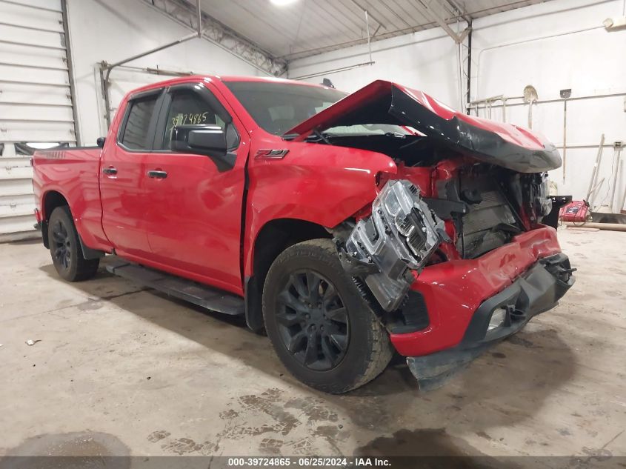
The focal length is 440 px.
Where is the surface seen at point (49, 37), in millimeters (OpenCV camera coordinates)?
(-5013, -3745, 8359)

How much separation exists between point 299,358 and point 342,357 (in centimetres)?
31

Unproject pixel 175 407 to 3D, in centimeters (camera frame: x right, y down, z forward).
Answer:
(-70, 89, 226)

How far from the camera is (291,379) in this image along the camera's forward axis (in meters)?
2.49

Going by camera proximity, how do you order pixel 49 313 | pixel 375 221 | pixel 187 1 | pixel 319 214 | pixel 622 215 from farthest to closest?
pixel 187 1 > pixel 622 215 > pixel 49 313 > pixel 319 214 > pixel 375 221

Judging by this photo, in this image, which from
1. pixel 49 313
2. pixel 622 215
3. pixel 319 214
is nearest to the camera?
pixel 319 214

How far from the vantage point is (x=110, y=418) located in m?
2.17

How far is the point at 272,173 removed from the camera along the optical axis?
232 centimetres

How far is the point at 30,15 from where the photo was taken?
8016mm

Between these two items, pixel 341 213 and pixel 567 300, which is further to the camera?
pixel 567 300

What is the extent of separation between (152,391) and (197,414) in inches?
15.4

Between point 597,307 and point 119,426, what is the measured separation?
3.56 metres

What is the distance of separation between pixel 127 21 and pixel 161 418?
1001cm

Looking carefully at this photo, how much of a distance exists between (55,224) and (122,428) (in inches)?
125

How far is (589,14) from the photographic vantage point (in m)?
7.71

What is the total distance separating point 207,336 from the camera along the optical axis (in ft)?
10.3

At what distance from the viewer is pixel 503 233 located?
2.47m

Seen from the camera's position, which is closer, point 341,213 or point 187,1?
point 341,213

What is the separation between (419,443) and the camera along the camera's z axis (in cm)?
192

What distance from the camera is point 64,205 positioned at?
4.48 metres

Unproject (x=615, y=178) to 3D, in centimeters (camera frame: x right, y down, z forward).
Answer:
(550, -101, 800)

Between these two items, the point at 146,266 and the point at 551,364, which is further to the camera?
the point at 146,266

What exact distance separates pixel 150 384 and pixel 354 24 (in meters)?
9.88
